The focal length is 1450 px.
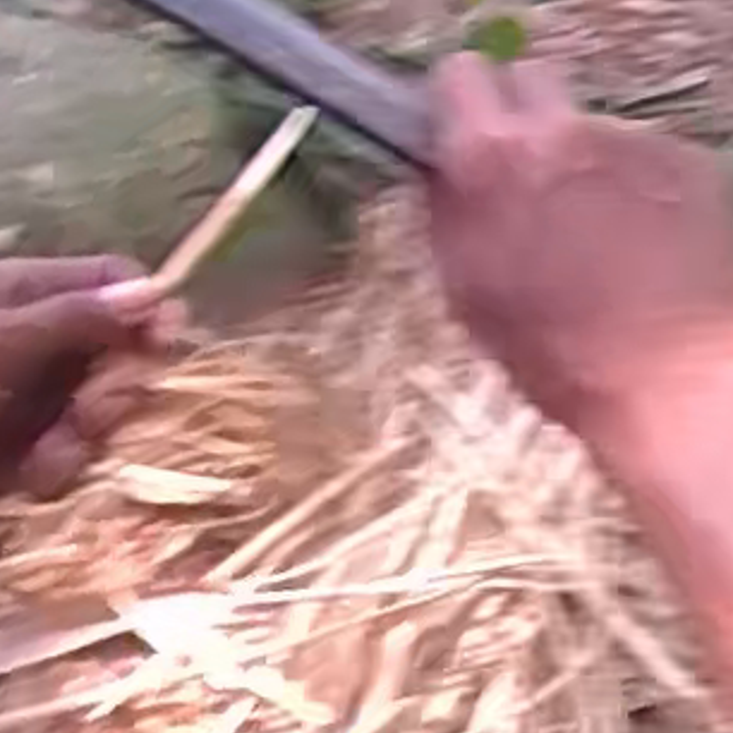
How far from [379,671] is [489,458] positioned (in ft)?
0.582

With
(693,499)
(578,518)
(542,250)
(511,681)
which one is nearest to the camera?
(693,499)

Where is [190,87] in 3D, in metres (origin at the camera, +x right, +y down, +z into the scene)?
(-0.129, -0.207, 1.081)

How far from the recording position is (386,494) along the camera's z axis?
0.952 meters

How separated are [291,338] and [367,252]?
14.2cm

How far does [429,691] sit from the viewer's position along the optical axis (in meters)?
0.843

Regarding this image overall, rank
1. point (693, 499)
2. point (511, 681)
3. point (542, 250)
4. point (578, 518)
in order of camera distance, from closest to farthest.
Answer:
1. point (693, 499)
2. point (542, 250)
3. point (511, 681)
4. point (578, 518)

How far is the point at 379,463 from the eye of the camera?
0.960 metres

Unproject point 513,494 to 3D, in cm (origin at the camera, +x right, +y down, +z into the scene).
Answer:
(9.5, 8.2, 93.7)

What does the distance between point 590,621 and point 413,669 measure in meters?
0.115

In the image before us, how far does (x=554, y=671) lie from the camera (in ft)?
2.813

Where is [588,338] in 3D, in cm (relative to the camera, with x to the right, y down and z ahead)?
(5.6, -0.7, 36.3)

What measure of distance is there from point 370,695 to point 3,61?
542 millimetres

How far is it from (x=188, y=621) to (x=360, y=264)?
31.9cm

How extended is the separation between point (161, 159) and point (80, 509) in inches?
10.08

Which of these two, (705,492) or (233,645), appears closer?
(705,492)

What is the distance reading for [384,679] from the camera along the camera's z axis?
2.723 ft

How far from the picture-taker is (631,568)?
915 millimetres

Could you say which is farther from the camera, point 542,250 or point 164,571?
point 164,571

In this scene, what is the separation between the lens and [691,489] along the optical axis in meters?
0.327

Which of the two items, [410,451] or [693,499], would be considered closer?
[693,499]

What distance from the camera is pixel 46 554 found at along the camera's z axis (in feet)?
3.046

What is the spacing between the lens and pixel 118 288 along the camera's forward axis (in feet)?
1.528
